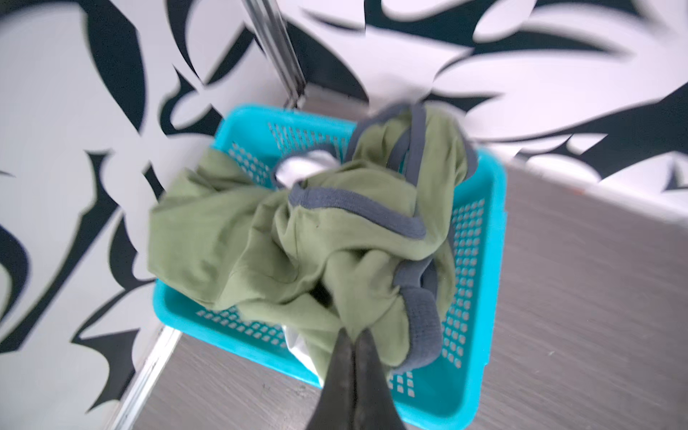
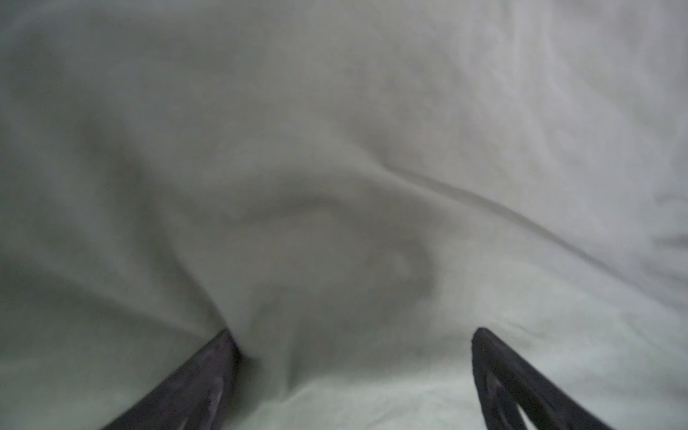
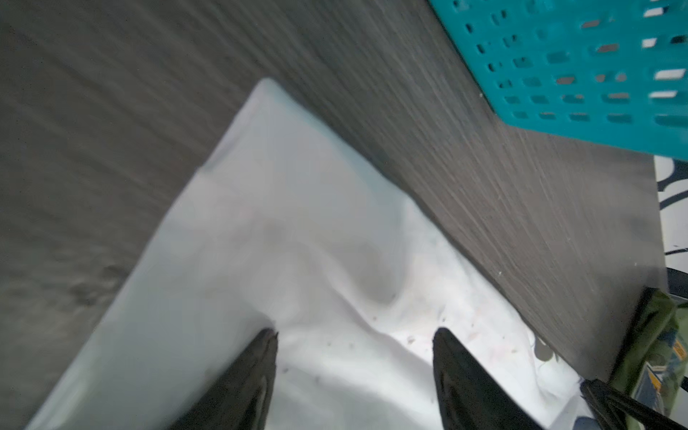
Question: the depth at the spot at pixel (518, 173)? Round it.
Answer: 7 inches

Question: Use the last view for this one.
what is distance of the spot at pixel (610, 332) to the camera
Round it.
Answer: 14 inches

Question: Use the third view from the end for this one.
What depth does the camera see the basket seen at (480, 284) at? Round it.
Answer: 10 inches

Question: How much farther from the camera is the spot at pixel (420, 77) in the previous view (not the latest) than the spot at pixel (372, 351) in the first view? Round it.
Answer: 1 inch

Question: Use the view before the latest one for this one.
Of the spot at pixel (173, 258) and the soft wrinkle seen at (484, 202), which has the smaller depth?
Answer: The spot at pixel (173, 258)

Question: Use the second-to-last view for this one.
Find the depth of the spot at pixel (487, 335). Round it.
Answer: 3 inches

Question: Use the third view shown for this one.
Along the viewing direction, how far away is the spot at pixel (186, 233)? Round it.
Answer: 3 inches

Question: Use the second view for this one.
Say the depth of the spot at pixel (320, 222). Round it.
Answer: 4 inches

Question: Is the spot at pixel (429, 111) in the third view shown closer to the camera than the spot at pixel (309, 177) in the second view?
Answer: No

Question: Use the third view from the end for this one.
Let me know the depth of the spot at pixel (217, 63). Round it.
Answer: 13 inches

